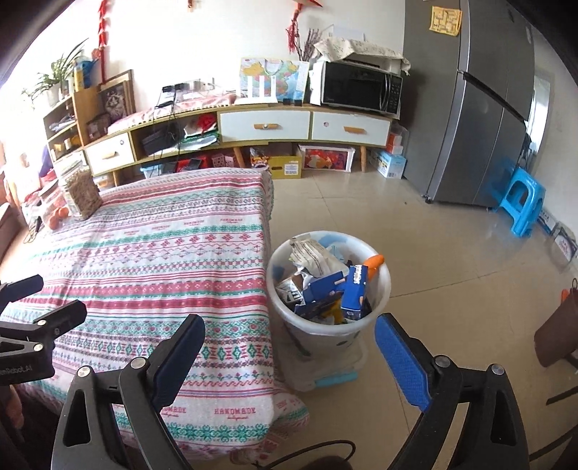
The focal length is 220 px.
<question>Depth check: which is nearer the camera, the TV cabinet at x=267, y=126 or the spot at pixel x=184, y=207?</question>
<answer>the spot at pixel x=184, y=207</answer>
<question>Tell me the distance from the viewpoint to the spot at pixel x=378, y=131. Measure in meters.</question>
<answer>1.085 meters</answer>
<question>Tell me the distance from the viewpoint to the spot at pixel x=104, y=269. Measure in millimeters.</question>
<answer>288 millimeters</answer>
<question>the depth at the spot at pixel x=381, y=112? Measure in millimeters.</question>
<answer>1013 millimeters</answer>
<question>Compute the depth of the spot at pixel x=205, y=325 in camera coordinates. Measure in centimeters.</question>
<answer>24.0 centimeters</answer>
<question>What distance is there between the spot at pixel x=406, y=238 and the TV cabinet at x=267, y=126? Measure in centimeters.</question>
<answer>87.2 centimeters</answer>
